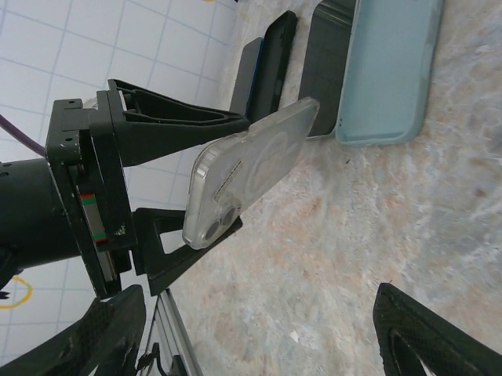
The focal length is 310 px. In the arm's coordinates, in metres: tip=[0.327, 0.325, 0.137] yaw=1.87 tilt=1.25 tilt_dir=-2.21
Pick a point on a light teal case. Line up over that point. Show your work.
Light teal case: pixel (394, 31)
Where the gripper would land: (485, 308)
Error right in the picture ≈ -0.005 m
Error up in the picture ≈ 0.198 m
Picture right, in the arm's axes = (cos(yaw), sin(yaw)) = (cos(1.87), sin(1.87)) = (-0.295, 0.956)
Picture up, in the arm's axes = (-sin(yaw), cos(yaw)) = (-0.956, -0.295)
Move = error right × picture right + error up × picture up = -0.005 × (-0.295, 0.956) + 0.198 × (-0.956, -0.295) = (-0.188, -0.063) m
Goal = tip + move = (0.327, 0.325) + (-0.188, -0.063) = (0.139, 0.262) m
Distance to move = √((-0.188)² + (-0.063)²) = 0.198 m
Lined up already (within 0.02 m)? 0.198 ≥ 0.02, so no
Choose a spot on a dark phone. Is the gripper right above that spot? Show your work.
Dark phone: pixel (279, 35)
Where the gripper would land: (485, 308)
Error right in the picture ≈ -0.146 m
Error up in the picture ≈ 0.338 m
Picture right, in the arm's axes = (cos(yaw), sin(yaw)) = (cos(1.87), sin(1.87)) = (-0.295, 0.956)
Picture up, in the arm's axes = (-sin(yaw), cos(yaw)) = (-0.956, -0.295)
Move = error right × picture right + error up × picture up = -0.146 × (-0.295, 0.956) + 0.338 × (-0.956, -0.295) = (-0.280, -0.239) m
Goal = tip + move = (0.327, 0.325) + (-0.280, -0.239) = (0.047, 0.086) m
Distance to move = √((-0.280)² + (-0.239)²) = 0.368 m
Lined up (within 0.02 m)? 0.368 ≥ 0.02, so no
